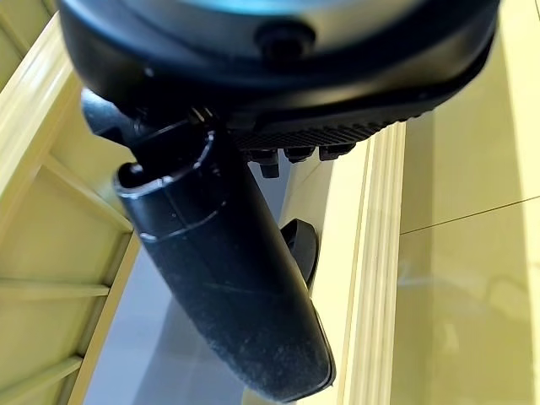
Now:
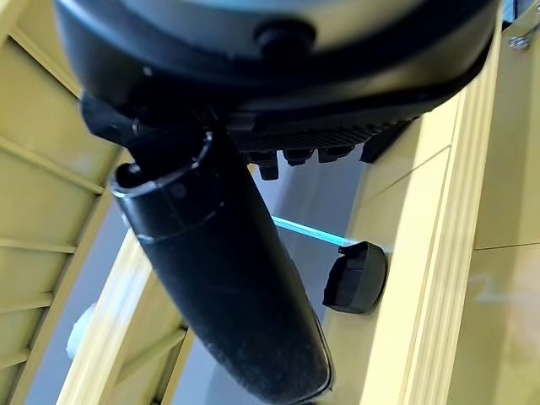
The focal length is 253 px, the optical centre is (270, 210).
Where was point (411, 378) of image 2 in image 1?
[345, 363]
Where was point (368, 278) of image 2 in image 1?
[297, 259]
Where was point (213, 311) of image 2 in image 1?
on the gripper
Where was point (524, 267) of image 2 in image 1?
[440, 248]
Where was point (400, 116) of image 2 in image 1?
on the gripper
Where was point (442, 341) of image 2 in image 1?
[376, 314]
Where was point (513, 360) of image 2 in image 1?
[438, 339]
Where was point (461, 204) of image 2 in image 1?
[388, 167]
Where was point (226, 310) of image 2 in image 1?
on the gripper
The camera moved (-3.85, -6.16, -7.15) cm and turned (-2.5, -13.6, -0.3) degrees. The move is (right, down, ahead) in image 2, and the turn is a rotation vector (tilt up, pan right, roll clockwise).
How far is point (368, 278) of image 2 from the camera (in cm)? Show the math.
In image 1: (297, 259)
Lens distortion: small
Corrected for the turn = (297, 259) rotated by (2.5, 13.6, 0.3) degrees = (360, 250)
Disparity in y = 250 - 278 = -28 px
Pixels from centre = 250 - 210 = 40 px
Depth = (focal length * move down - pixels from centre * move ahead) / disparity = (253 * (-6.16) - 40 * (-7.15)) / (-28) = (-1558.48 - (-286)) / (-28) = -1272.48 / (-28) = 45.4 cm
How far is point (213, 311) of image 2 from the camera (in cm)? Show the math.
In image 1: it moves with the camera, so can't triangulate
Depth by eye ≈ 6.5 cm
